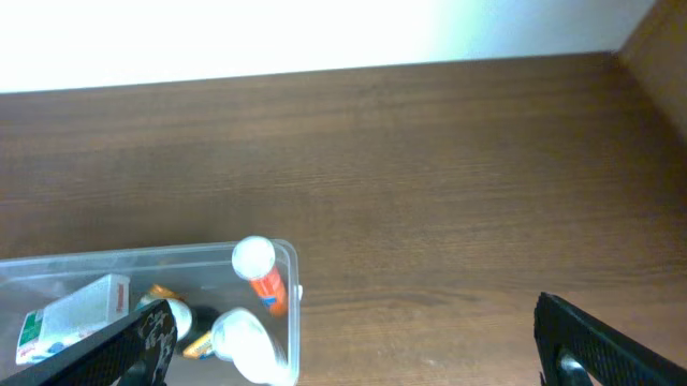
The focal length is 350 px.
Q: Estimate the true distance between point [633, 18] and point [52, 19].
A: 35.8 inches
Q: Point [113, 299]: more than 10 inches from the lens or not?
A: yep
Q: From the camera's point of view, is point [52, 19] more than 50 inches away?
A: nope
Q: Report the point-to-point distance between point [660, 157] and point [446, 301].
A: 15.9 inches
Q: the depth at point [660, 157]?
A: 19.8 inches
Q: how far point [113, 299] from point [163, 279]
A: 1.9 inches
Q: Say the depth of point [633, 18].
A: 22.5 inches
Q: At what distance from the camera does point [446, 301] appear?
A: 15.7 inches
